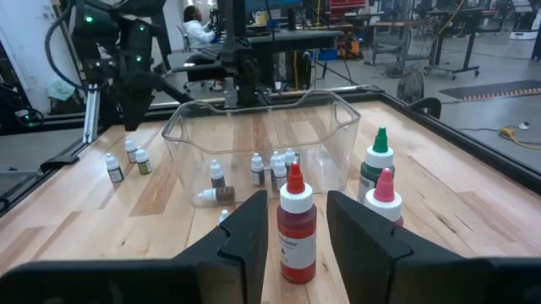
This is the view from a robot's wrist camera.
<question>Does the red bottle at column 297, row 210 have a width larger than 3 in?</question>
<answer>nope</answer>
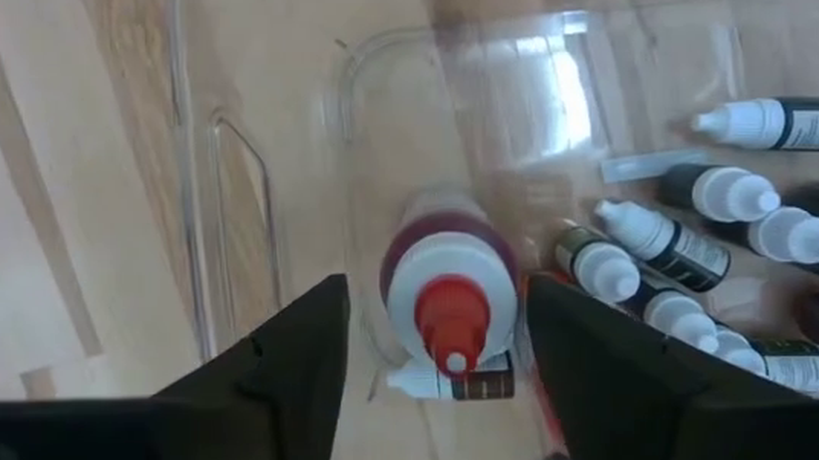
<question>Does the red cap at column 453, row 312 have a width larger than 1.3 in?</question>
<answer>nope</answer>
